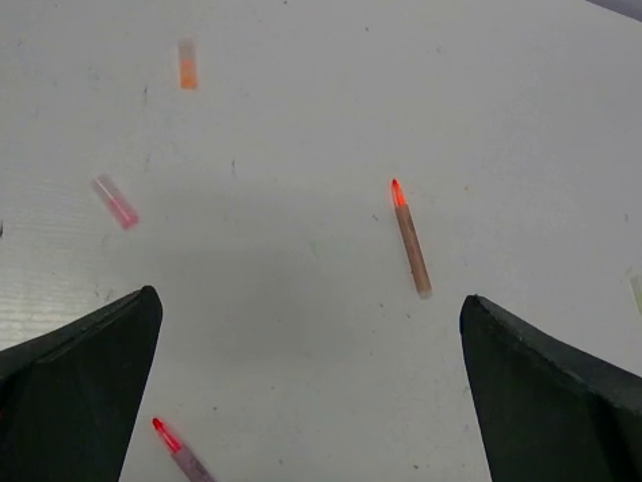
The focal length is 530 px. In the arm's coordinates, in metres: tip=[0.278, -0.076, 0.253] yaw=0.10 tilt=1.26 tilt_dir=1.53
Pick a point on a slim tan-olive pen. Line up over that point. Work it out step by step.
Slim tan-olive pen: pixel (402, 211)
Going straight down, the gripper lands at: (179, 380)
Gap right in the picture ≈ 0.174 m
Gap up in the picture ≈ 0.152 m
Picture right, in the arm's axes = (cos(yaw), sin(yaw)) = (cos(0.10), sin(0.10)) = (0.995, 0.100)
Picture up, in the arm's axes = (-sin(yaw), cos(yaw)) = (-0.100, 0.995)
Move = gap right × picture right + gap up × picture up = 0.174 × (0.995, 0.100) + 0.152 × (-0.100, 0.995) = (0.158, 0.169) m
New position = tip + move = (0.278, -0.076) + (0.158, 0.169) = (0.436, 0.093) m
Distance to move = √(0.158² + 0.169²) = 0.231 m
Already lined up (within 0.02 m)? 0.231 ≥ 0.02, so no
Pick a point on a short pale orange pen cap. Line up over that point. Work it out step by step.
Short pale orange pen cap: pixel (188, 81)
Going straight down, the gripper lands at: (179, 380)
Gap right in the picture ≈ -0.019 m
Gap up in the picture ≈ 0.231 m
Picture right, in the arm's axes = (cos(yaw), sin(yaw)) = (cos(0.10), sin(0.10)) = (0.995, 0.100)
Picture up, in the arm's axes = (-sin(yaw), cos(yaw)) = (-0.100, 0.995)
Move = gap right × picture right + gap up × picture up = -0.019 × (0.995, 0.100) + 0.231 × (-0.100, 0.995) = (-0.042, 0.228) m
New position = tip + move = (0.278, -0.076) + (-0.042, 0.228) = (0.236, 0.152) m
Distance to move = √((-0.042)² + 0.228²) = 0.232 m
Already lined up (within 0.02 m)? 0.232 ≥ 0.02, so no
